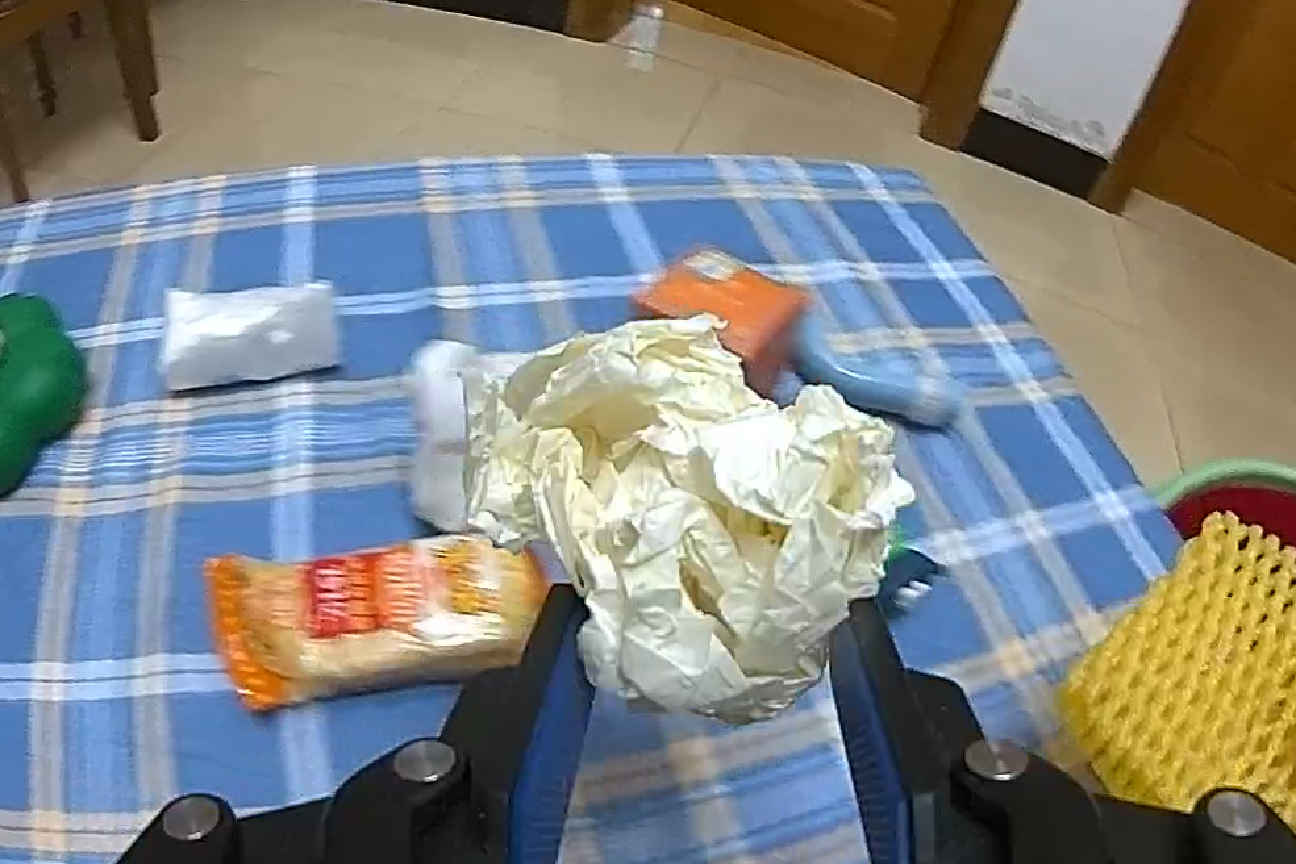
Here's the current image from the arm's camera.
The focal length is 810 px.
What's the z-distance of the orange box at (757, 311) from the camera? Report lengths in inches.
Somewhere near 10.5 in.

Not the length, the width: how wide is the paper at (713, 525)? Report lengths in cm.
Just about 4.4 cm.

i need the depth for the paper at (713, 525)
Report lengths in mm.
Maybe 105 mm.

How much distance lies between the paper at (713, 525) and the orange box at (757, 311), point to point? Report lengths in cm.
It's about 16.8 cm.

